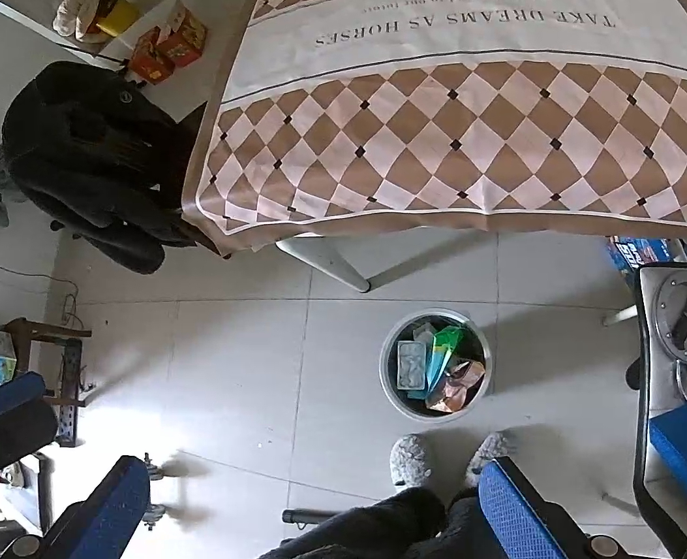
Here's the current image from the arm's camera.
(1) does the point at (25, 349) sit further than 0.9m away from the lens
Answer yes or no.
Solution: Yes.
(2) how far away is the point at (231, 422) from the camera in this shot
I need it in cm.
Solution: The point at (231, 422) sits about 128.0cm away.
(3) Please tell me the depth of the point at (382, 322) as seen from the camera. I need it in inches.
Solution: Depth: 46.7in.
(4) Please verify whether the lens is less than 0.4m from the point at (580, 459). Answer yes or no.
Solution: No.
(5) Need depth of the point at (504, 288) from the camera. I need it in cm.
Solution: Approximately 107.6cm.
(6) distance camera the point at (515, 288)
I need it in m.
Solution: It's about 1.066m away.
